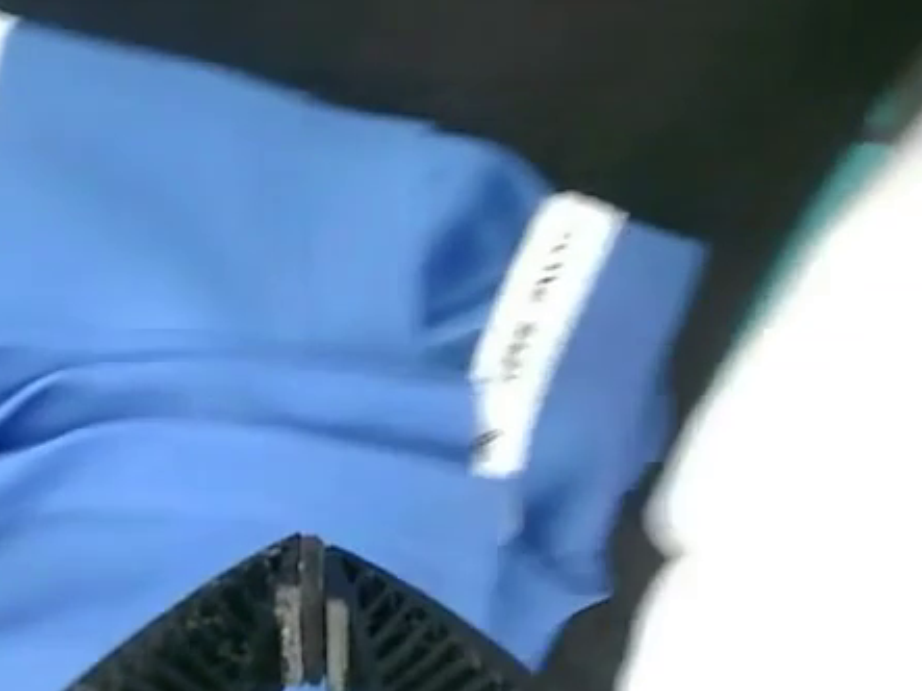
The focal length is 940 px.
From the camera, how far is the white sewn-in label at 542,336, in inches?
6.4 in, roughly.

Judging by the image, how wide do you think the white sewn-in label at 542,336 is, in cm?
It's about 1.4 cm across.

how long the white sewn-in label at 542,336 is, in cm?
Estimated 5.1 cm.

